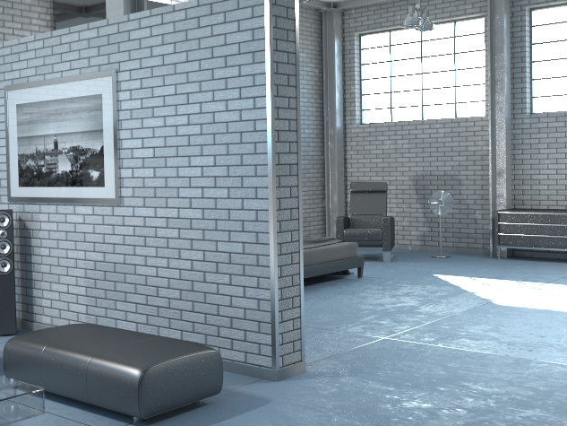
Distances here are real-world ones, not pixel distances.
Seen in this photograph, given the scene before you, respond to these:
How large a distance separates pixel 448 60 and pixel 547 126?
75.1 inches

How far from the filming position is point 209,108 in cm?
530

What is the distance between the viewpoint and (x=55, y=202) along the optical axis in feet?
20.9

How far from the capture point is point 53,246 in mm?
6447

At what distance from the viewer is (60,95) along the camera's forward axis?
625cm

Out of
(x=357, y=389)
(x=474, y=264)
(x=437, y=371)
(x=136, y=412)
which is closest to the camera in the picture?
(x=136, y=412)

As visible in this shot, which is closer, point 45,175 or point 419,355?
point 419,355

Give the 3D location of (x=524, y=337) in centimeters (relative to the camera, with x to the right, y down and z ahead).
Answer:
(185, 96, 632)

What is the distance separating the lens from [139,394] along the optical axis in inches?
162

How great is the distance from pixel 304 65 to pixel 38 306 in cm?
739

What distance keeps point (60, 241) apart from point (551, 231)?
6.96 metres

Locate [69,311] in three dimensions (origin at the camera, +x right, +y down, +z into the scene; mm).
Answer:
(-1740, 803, 6363)

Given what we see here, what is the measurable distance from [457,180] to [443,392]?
7665mm

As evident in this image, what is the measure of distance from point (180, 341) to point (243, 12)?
6.92ft

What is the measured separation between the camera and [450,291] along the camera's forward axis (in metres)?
8.54

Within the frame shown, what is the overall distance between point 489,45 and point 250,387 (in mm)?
7965

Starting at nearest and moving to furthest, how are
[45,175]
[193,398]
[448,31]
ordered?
1. [193,398]
2. [45,175]
3. [448,31]

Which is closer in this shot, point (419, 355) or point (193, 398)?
point (193, 398)

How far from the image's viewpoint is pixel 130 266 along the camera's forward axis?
587cm

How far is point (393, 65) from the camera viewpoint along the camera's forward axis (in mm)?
12907

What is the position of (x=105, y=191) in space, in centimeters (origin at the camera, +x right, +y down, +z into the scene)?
(-136, -16, 598)

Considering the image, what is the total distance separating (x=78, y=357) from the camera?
4431mm

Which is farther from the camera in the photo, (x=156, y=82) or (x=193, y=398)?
(x=156, y=82)
